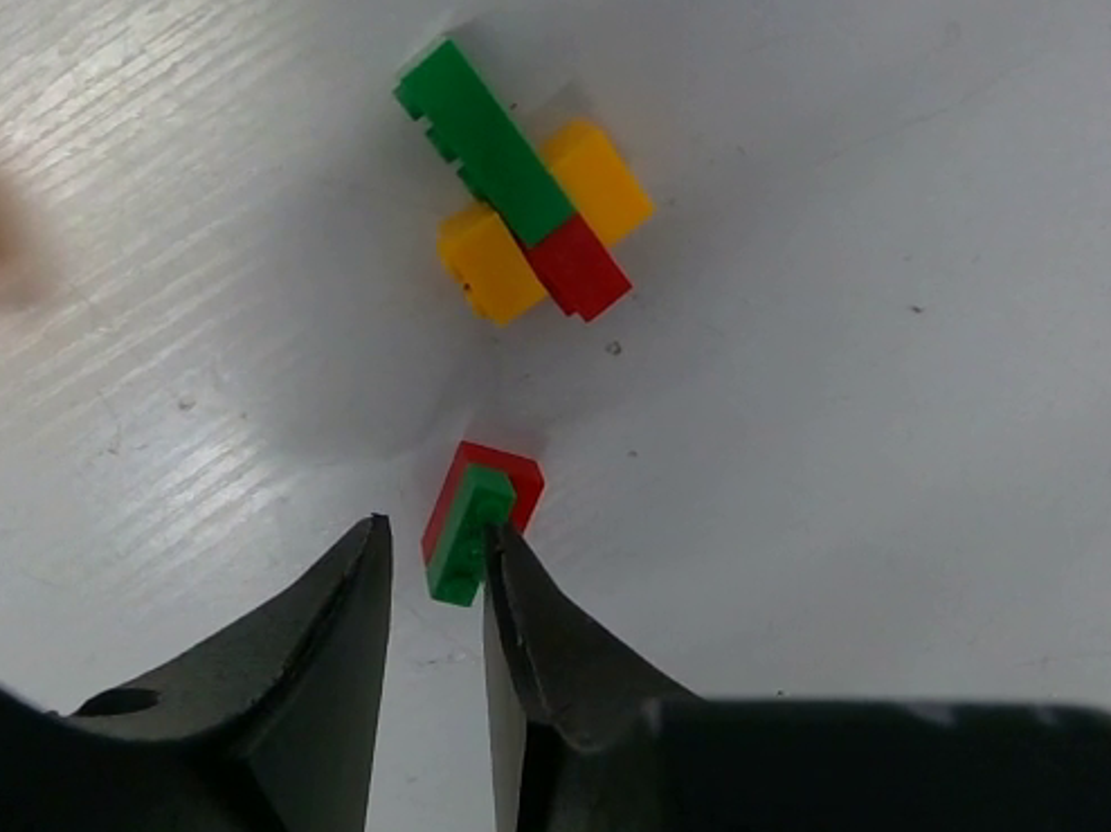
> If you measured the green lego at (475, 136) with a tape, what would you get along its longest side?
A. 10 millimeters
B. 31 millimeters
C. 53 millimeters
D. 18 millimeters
B. 31 millimeters
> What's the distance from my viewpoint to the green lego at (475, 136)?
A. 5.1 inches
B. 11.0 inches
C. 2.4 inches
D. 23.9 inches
A. 5.1 inches
